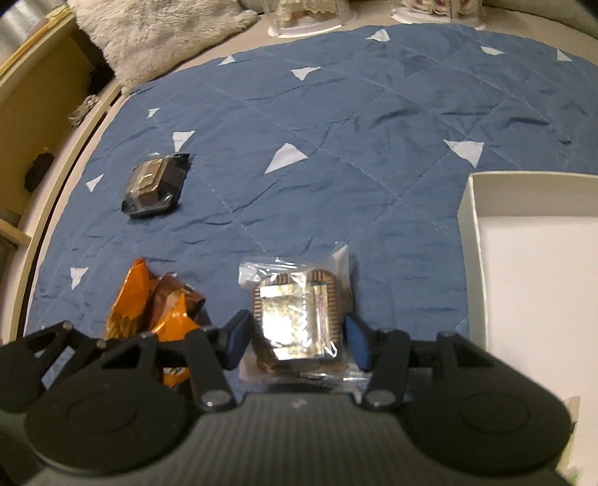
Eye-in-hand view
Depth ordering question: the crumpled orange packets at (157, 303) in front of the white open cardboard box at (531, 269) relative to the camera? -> no
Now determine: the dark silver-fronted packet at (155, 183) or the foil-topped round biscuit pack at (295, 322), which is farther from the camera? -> the dark silver-fronted packet
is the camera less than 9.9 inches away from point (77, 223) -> no
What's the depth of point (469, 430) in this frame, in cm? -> ~4 centimetres
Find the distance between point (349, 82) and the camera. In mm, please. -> ~281 millimetres
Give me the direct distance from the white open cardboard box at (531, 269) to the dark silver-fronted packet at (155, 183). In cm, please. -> ~36 centimetres
